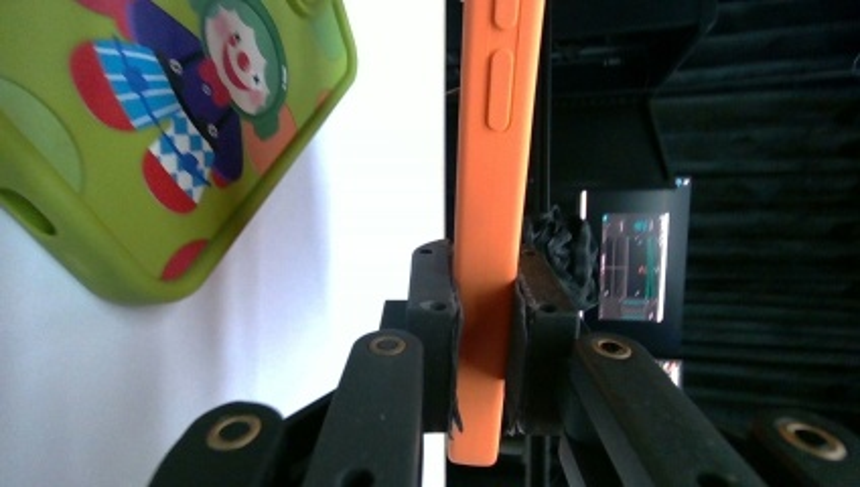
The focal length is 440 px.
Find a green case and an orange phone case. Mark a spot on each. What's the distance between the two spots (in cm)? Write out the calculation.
Green case: pixel (171, 96), depth ~ 10.9 cm
Orange phone case: pixel (504, 23), depth ~ 7.0 cm
Difference in the image plane ~ 7.6 cm
Depth difference = 10.9 - 7.0 = 3.9 cm
Distance = sqrt(difference in the image plane**2 + depth difference**2) = sqrt(7.6**2 + 3.9**2) = 8.5 cm
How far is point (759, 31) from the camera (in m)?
1.345
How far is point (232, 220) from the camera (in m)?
0.130
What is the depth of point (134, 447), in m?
0.115
